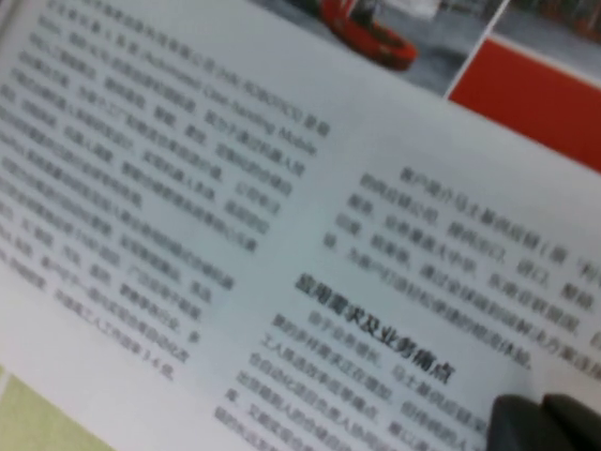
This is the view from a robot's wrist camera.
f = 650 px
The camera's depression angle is 73°.
